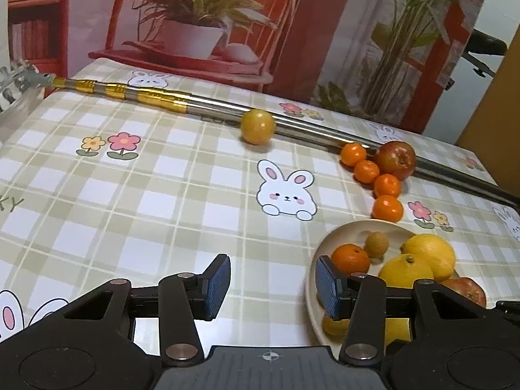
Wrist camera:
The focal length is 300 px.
Measured horizontally, which side edge of the photo is a longer distance from the red apple at x=396, y=157: right or left?
left
With two side-by-side cameras at this spot, which would have the smaller pixel offset between views: the round yellow fruit at x=439, y=252 or the red apple at x=396, y=157?
the red apple
Which direction, as seen by the camera, would carry the small yellow fruit at x=257, y=123 away from the round yellow fruit at x=439, y=252 rather than toward it: right or left?
left
Which way would a fan aimed from the small yellow fruit at x=257, y=123 at the round yellow fruit at x=439, y=252 push the air, left or right as seen by the camera?
right
Suppose a sheet of paper hides the photo's left half. Would most of the red apple at x=396, y=157 be hidden?
no
Suppose a person claims the round yellow fruit at x=439, y=252 is closer to the lens than the red apple at x=396, y=157. Is that person right or wrong?
right
